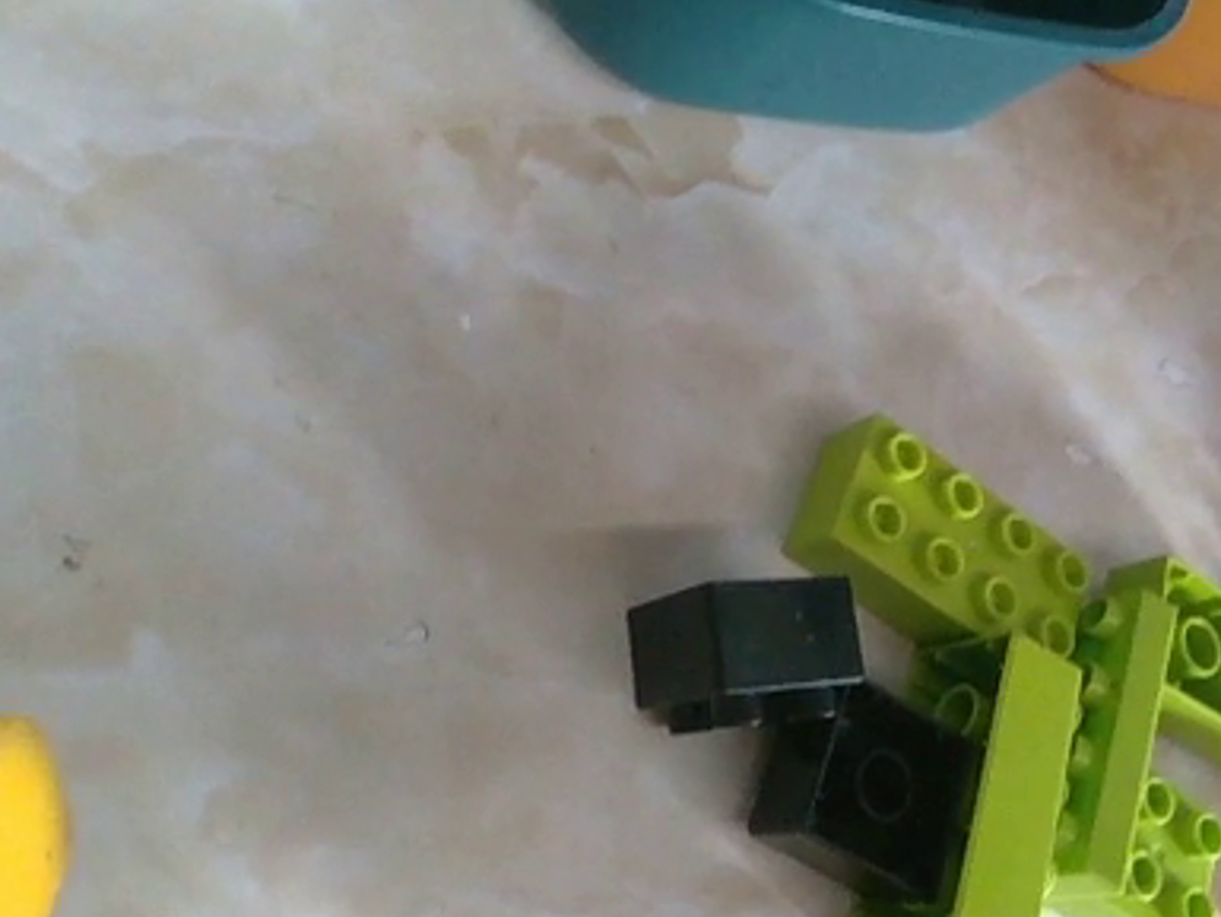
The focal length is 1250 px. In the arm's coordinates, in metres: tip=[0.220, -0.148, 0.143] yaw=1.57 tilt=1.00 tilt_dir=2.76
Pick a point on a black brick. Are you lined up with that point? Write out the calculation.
Black brick: pixel (740, 648)
Going straight down, the gripper lands at: (265, 852)
Offset right in the picture: about 0.068 m
Offset up in the picture: about 0.034 m
Picture right, in the arm's axes = (cos(yaw), sin(yaw)) = (cos(1.57), sin(1.57)) = (0.001, 1.000)
Picture up, in the arm's axes = (-sin(yaw), cos(yaw)) = (-1.000, 0.001)
Move = offset right * picture right + offset up * picture up = 0.068 * (0.001, 1.000) + 0.034 * (-1.000, 0.001) = (-0.034, 0.068) m
Target = tip + move = (0.220, -0.148) + (-0.034, 0.068) = (0.186, -0.080) m
Distance to move = sqrt((-0.034)^2 + 0.068^2) = 0.076 m
Lined up (within 0.02 m)? 0.076 >= 0.02, so no
